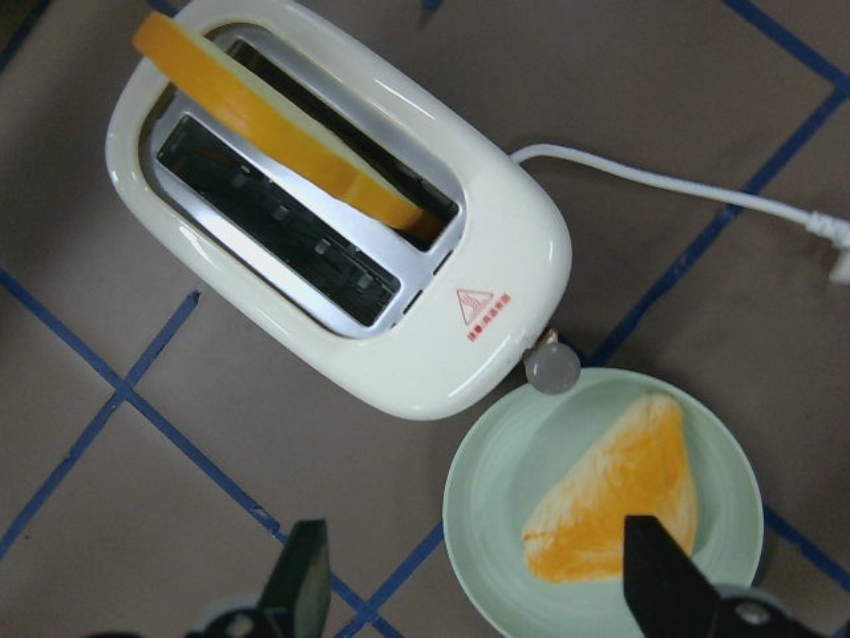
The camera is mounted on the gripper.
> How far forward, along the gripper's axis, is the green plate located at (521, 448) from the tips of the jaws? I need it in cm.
25.1 cm
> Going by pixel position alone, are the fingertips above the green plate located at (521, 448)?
no
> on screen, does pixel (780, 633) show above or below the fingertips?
below
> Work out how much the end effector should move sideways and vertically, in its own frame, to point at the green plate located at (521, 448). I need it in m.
0.050 m right, 0.053 m down
